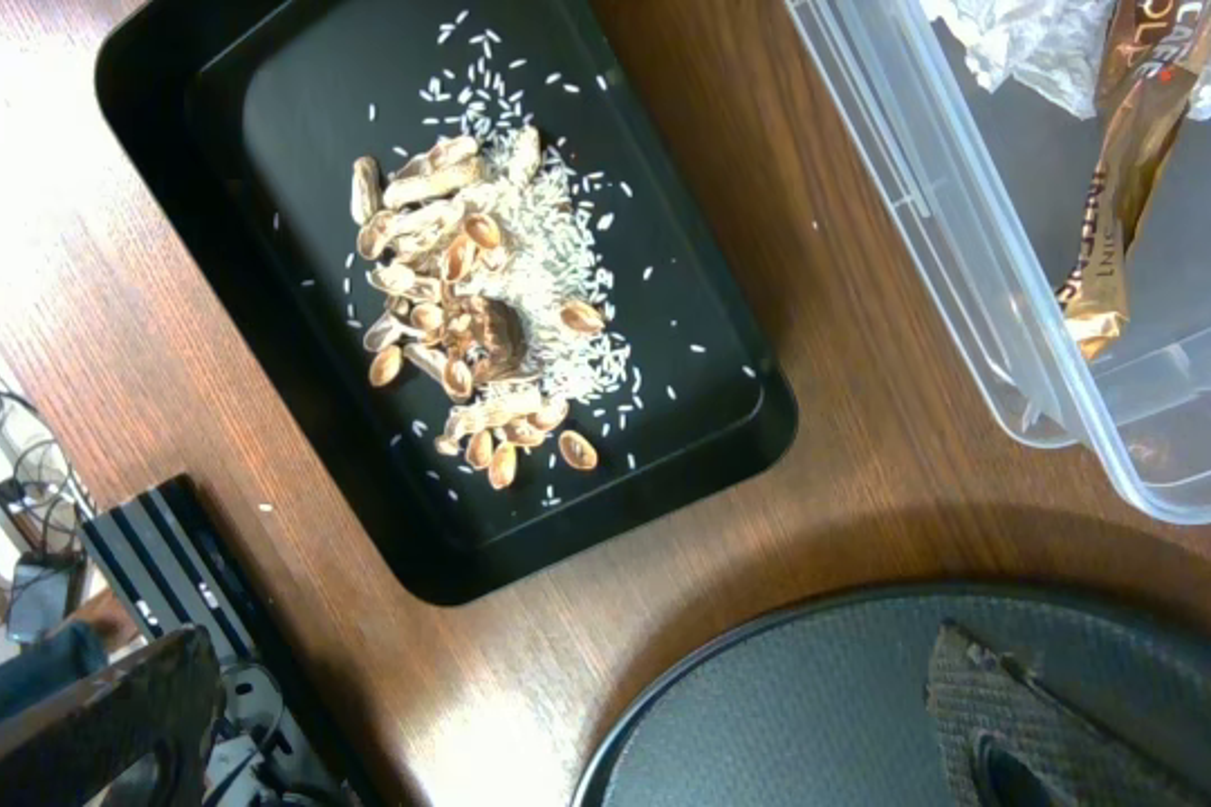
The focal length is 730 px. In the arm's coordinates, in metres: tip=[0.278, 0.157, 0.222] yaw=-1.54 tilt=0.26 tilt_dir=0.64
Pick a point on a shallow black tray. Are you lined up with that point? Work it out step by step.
Shallow black tray: pixel (243, 86)
Spot straight below the gripper: (659, 357)
Error right in the image: about -0.183 m
Error up in the image: about 0.114 m
Image right, in the arm's axes = (cos(yaw), sin(yaw)) = (cos(-1.54), sin(-1.54)) = (0.031, -1.000)
Image up, in the arm's axes = (-sin(yaw), cos(yaw)) = (1.000, 0.031)
Move = error right * image right + error up * image up = -0.183 * (0.031, -1.000) + 0.114 * (1.000, 0.031) = (0.108, 0.187) m
Target = tip + move = (0.278, 0.157) + (0.108, 0.187) = (0.386, 0.344) m
Length of the move = sqrt(0.108^2 + 0.187^2) = 0.216 m
Lined up (within 0.02 m)? 0.216 >= 0.02, so no
